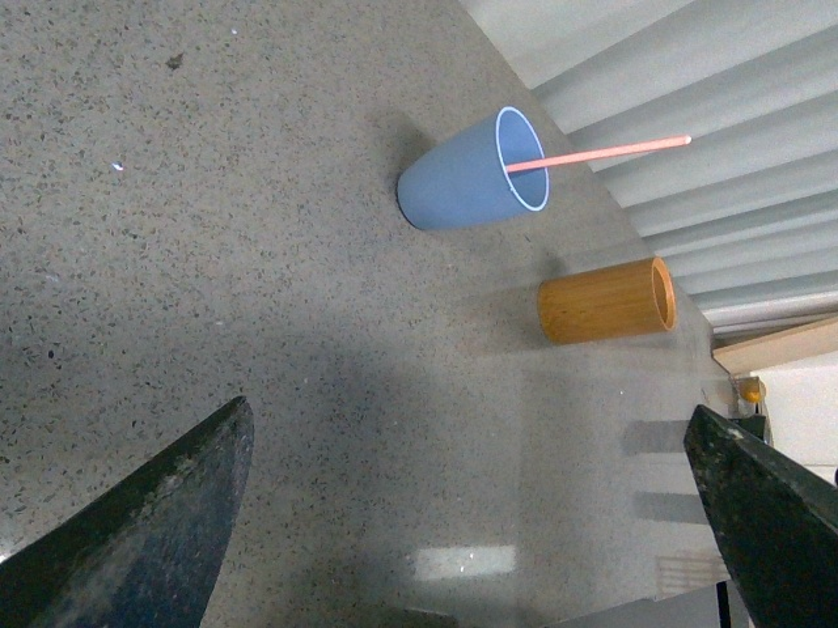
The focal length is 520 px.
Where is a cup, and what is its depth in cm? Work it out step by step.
Location: (458, 186)
Edge pixels: (397, 188), (543, 154)
Size in the image = sqrt((543 - 397)^2 + (188 - 154)^2) = 150 px
Real size: about 11.7 cm
Depth = focal length * real size / size in the image = 520 * 11.7 / 150 = 40.6 cm
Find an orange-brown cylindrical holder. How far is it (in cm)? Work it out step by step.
Location: (626, 300)
Edge pixels: (540, 314), (673, 292)
Size in the image = sqrt((673 - 540)^2 + (314 - 292)^2) = 135 px
Real size: about 14.2 cm
Depth = focal length * real size / size in the image = 520 * 14.2 / 135 = 54.7 cm
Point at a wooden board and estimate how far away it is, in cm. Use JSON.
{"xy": [816, 339], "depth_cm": 127.5}
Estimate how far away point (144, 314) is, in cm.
25.2
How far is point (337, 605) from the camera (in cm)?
31.1
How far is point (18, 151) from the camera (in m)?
0.222
